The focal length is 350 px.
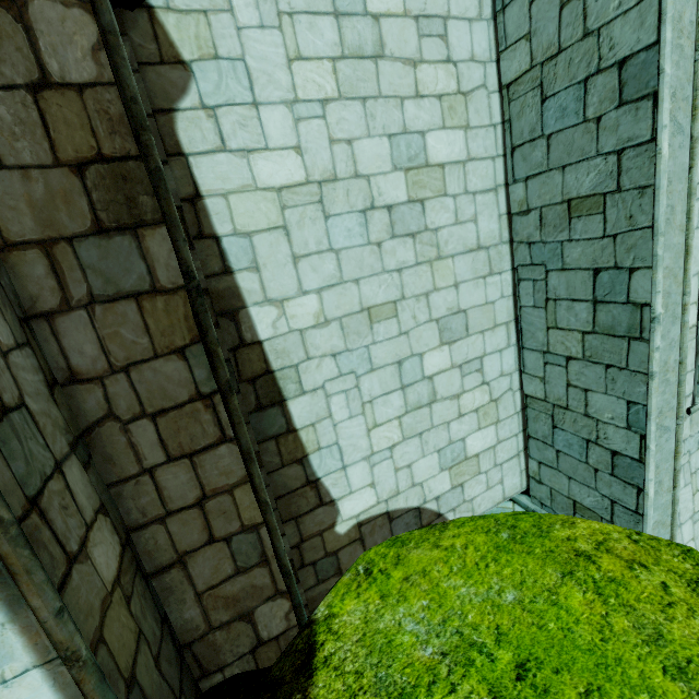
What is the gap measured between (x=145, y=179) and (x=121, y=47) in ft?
2.32

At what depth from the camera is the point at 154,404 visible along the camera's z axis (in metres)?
2.44

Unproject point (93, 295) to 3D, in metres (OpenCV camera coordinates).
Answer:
(-1.61, -0.34, 2.19)

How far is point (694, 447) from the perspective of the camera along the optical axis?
5.09 meters

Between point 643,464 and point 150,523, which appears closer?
point 150,523

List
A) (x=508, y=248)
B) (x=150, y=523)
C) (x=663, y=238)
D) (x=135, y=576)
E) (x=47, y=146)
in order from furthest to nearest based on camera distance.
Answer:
(x=508, y=248)
(x=663, y=238)
(x=150, y=523)
(x=135, y=576)
(x=47, y=146)

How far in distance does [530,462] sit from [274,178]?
4912 mm

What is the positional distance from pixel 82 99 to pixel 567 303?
4.42m

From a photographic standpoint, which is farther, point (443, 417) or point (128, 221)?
point (443, 417)

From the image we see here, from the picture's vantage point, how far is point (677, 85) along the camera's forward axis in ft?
9.00

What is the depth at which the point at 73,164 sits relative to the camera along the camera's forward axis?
2047 mm

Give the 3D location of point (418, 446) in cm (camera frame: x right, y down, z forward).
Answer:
(86, 120, 434)

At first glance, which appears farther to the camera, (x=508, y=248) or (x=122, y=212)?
(x=508, y=248)

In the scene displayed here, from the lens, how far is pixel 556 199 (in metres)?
3.61

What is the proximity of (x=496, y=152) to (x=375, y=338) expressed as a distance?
258 cm

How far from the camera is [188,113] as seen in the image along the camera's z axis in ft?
9.22

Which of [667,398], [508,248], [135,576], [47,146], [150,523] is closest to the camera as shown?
[47,146]

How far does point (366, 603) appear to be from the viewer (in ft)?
4.59

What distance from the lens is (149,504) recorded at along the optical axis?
8.32 feet

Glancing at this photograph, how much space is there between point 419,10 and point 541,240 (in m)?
2.59

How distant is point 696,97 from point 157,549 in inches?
217

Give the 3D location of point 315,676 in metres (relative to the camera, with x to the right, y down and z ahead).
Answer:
(-0.11, 1.05, 1.13)

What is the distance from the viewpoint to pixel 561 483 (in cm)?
460
